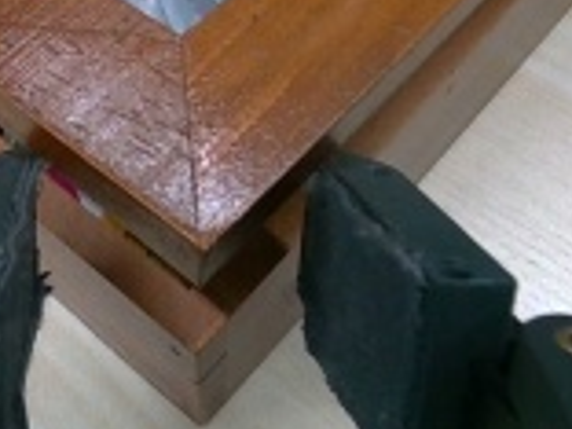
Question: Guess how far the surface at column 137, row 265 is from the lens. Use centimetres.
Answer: 9.5cm

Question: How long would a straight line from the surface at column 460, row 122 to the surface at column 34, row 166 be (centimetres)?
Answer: 10.4cm

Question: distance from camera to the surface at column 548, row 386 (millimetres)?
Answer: 69mm

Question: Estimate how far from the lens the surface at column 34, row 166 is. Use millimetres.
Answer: 92mm

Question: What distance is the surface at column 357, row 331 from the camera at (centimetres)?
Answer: 8.8cm

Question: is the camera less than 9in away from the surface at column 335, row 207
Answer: yes

